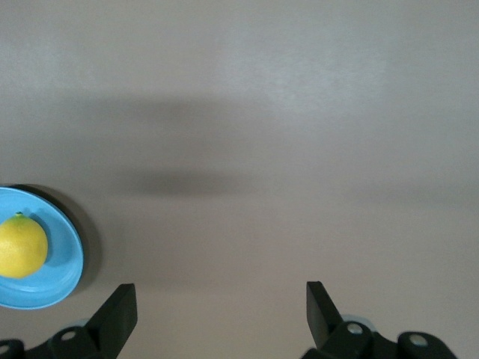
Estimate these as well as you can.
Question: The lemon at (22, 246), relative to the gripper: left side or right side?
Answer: The answer is left.

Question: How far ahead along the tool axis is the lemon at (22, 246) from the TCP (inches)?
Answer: I'd say 8.6 inches.

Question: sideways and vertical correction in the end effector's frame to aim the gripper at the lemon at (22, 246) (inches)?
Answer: It's 11.1 inches to the left and 2.1 inches down in the gripper's frame.

